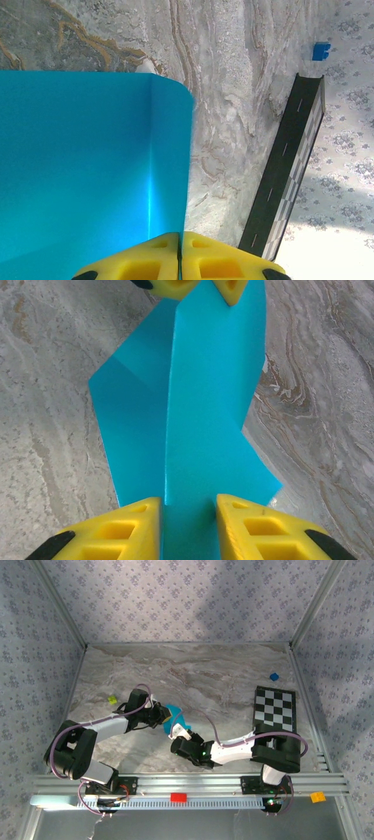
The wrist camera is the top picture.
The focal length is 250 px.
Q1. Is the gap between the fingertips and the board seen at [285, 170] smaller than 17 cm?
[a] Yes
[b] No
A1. b

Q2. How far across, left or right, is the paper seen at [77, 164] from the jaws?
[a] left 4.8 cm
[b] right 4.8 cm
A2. a

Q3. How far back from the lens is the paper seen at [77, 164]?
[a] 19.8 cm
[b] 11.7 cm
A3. b

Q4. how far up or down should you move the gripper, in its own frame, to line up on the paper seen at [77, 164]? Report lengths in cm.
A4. Up 1.6 cm.

